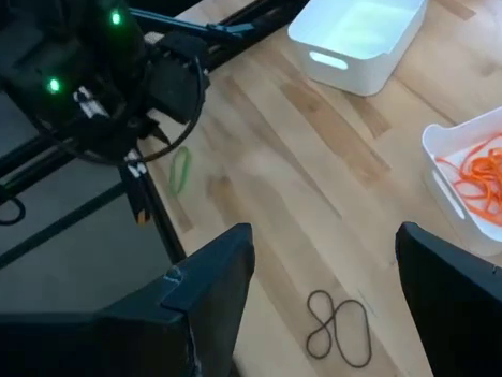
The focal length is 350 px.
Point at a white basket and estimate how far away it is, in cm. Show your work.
Location: (355, 27)
Edge pixels: (295, 42), (410, 42)
Apparent span = 410 - 295 = 115 px
True span ≈ 16.5 cm
Distance from the camera = focal length × true span / apparent span = 350 × 16.5 / 115 = 50.2 cm
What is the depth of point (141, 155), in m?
0.531
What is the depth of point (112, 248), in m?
1.468
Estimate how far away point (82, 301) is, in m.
1.377
